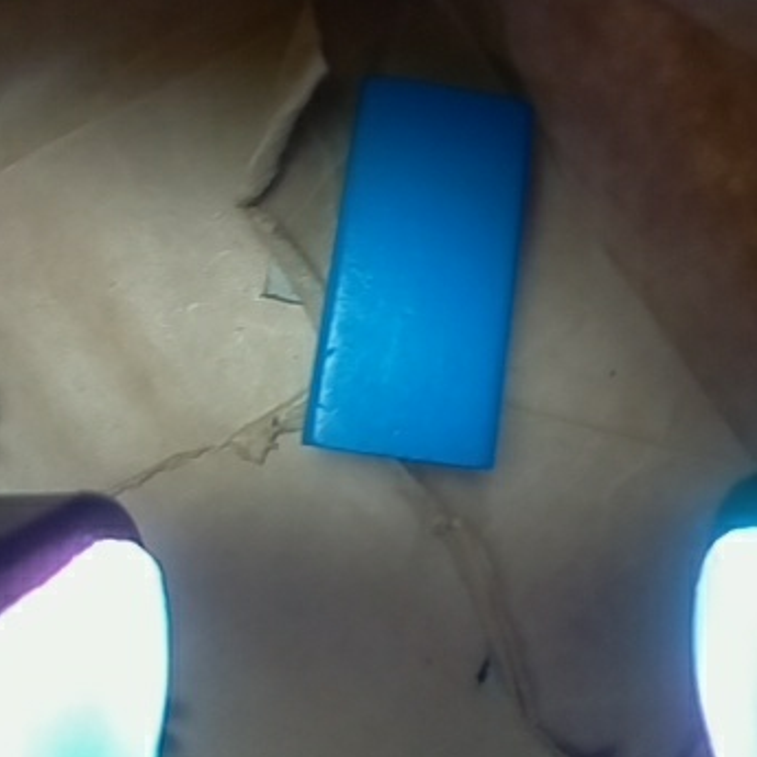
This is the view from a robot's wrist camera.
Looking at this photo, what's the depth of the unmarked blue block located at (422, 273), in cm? 11.6 cm
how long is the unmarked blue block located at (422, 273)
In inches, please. 2.4 in
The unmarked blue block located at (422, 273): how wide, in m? 0.030 m
